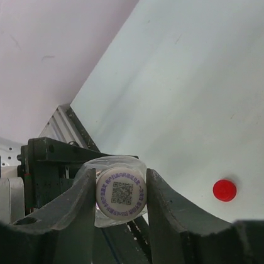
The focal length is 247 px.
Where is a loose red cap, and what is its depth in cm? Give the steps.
Position in the image: (224, 190)
Edge pixels: (212, 190), (236, 190)
Apparent size = 236 - 212 = 24 px
Actual size ≈ 3.3 cm
Depth = focal length * actual size / apparent size = 247 * 3.3 / 24 = 34.0 cm
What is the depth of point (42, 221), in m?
0.074
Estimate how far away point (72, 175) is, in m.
0.278
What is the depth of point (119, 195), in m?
0.129
